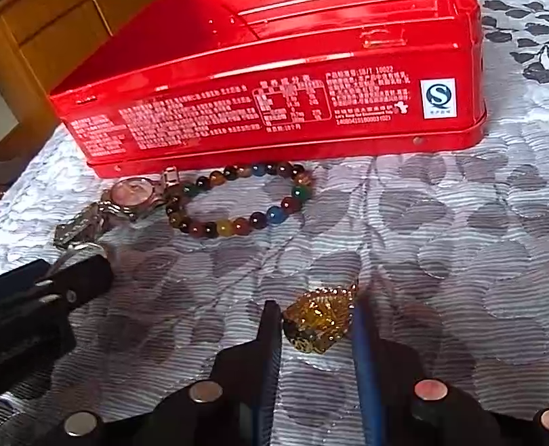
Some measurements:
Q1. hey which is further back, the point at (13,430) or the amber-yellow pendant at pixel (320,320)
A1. point at (13,430)

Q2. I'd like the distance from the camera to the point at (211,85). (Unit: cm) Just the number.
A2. 19

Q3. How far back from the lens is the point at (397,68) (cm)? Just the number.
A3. 16

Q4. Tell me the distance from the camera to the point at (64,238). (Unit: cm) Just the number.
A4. 22

